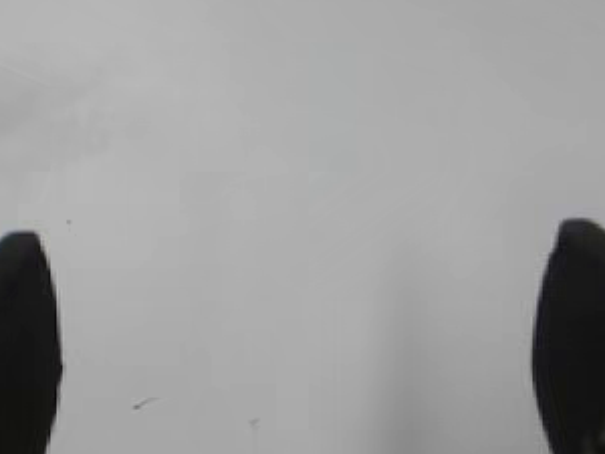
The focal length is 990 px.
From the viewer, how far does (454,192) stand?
0.934ft

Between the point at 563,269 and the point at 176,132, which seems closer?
the point at 563,269

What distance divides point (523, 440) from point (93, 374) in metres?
0.121

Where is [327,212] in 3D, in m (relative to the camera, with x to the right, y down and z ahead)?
(0.007, -0.004, 0.287)

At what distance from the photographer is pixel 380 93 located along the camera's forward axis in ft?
0.945

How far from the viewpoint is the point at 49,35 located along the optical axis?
0.296 metres

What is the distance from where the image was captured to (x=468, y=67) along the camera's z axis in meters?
0.287

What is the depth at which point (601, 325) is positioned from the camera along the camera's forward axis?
0.101 metres

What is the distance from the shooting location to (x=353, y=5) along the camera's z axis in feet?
0.953

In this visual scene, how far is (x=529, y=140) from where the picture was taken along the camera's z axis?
0.932ft

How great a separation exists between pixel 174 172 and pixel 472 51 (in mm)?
95

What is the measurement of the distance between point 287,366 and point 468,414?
5.2 centimetres

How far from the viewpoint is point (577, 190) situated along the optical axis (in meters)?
0.282

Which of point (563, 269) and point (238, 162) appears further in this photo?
point (238, 162)

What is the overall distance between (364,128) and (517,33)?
0.053 metres

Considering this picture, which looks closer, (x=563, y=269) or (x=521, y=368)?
(x=563, y=269)

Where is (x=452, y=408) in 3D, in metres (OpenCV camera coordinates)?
(0.041, 0.049, 0.282)

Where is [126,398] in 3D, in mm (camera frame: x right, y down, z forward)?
(-50, 48, 288)

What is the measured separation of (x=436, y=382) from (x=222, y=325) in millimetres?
62

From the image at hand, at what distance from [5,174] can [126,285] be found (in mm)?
49

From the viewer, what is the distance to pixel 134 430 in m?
0.287
